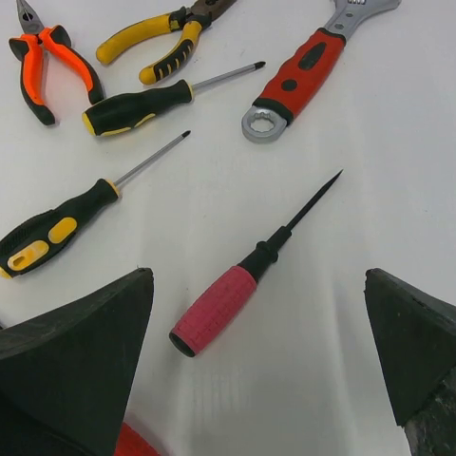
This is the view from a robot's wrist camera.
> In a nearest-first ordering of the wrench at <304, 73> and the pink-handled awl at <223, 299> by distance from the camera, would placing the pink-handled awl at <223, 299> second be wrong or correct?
wrong
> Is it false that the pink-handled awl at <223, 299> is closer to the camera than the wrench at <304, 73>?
no
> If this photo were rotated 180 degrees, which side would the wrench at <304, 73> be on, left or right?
left
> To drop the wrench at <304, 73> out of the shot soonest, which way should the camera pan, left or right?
left
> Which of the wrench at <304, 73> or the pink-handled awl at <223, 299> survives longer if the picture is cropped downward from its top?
the pink-handled awl
